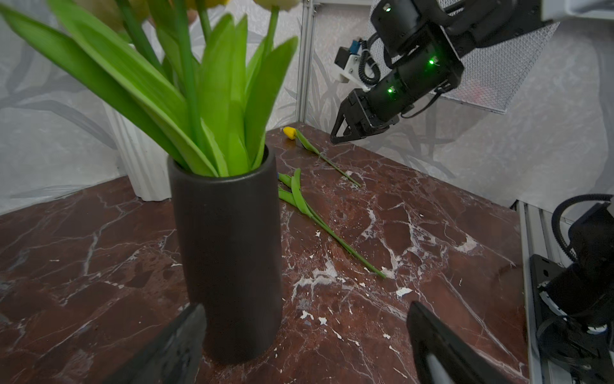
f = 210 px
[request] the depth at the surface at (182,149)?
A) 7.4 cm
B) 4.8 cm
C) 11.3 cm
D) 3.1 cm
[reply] C)
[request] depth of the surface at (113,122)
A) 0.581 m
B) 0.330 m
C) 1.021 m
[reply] B)
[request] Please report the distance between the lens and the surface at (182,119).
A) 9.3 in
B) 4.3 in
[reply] B)
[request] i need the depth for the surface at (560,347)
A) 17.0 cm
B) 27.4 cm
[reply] B)
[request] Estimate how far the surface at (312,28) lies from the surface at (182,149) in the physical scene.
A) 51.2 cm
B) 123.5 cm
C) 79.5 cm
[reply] C)
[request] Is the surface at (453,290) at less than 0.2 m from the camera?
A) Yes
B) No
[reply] B)
